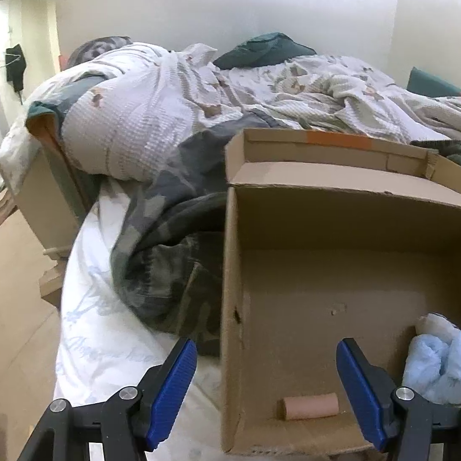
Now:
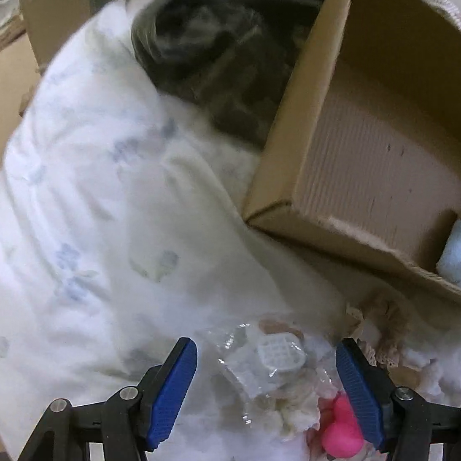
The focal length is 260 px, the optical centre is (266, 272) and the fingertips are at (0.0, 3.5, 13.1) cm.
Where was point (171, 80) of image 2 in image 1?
[157, 322]
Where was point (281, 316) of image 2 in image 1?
out of view
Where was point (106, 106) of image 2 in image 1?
[120, 349]
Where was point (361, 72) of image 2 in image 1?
[287, 253]
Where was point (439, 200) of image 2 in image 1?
[395, 324]
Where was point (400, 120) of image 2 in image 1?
[337, 275]
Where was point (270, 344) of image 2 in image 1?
out of view
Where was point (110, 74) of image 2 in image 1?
[113, 317]
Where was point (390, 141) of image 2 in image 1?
[332, 306]
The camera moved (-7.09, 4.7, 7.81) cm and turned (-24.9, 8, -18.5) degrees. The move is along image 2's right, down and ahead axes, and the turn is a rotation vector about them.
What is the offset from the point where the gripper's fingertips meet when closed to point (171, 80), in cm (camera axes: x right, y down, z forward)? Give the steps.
Same point in image 1: (157, 322)
Lens distortion: too large to triangulate
Depth ≈ 14.4 cm
Right of the camera ≈ -7.0 cm
Down from the camera ≈ -14.2 cm
Offset = (right, down, depth) - fingertips = (-7.0, -14.2, 14.4) - (0.0, 3.5, 13.1) = (-7.0, -17.7, 1.3) cm
Would closing now pinch that exact spot? no
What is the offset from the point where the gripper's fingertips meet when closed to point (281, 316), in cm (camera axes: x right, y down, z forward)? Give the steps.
Same point in image 1: out of view, so can't triangulate
Depth ≈ 15.4 cm
Right of the camera = (x - centre x) * depth / focal length = (281 - 266) * 15.4 / 260 = 0.9 cm
Down from the camera = (y - centre y) * depth / focal length = (316 - 272) * 15.4 / 260 = 2.6 cm
Offset = (right, down, depth) - fingertips = (0.9, 2.6, 15.4) - (0.0, 3.5, 13.1) = (0.9, -0.9, 2.3) cm
Would closing now pinch that exact spot? no
